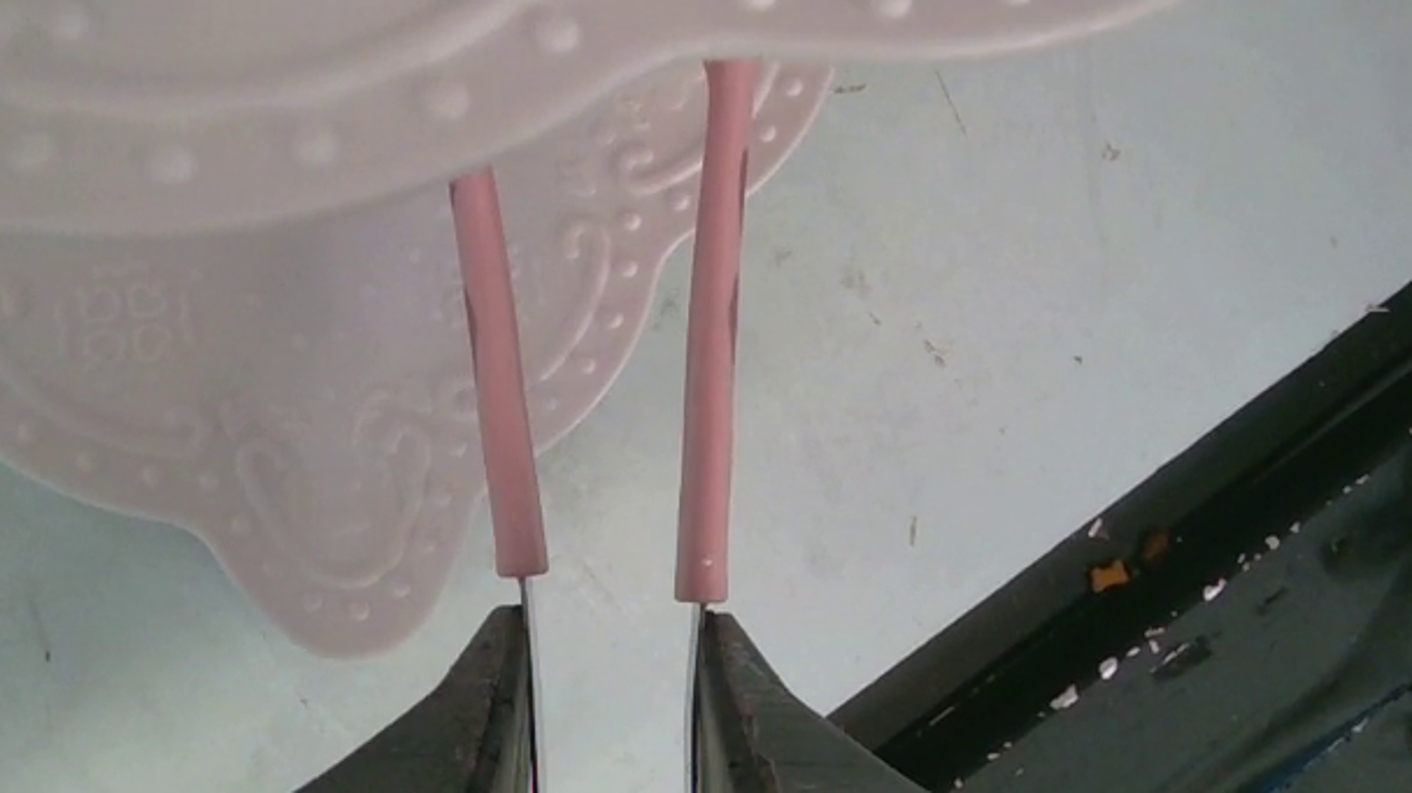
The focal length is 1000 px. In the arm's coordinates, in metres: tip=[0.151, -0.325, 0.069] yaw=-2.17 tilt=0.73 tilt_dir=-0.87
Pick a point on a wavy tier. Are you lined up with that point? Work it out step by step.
Wavy tier: pixel (229, 422)
Where the gripper would land if it went straight down: (556, 549)
Error right in the image ≈ -0.061 m
Error up in the image ≈ 0.029 m
Image right, in the arm's axes = (cos(yaw), sin(yaw)) = (cos(-2.17), sin(-2.17)) = (-0.564, -0.826)
Image up, in the arm's axes = (-sin(yaw), cos(yaw)) = (0.826, -0.564)
Move = error right · image right + error up · image up = -0.061 · (-0.564, -0.826) + 0.029 · (0.826, -0.564) = (0.058, 0.034) m
New position = tip + move = (0.151, -0.325) + (0.058, 0.034) = (0.209, -0.291) m
Length of the move = √(0.058² + 0.034²) = 0.067 m
Lined up (within 0.02 m)? 0.067 ≥ 0.02, so no
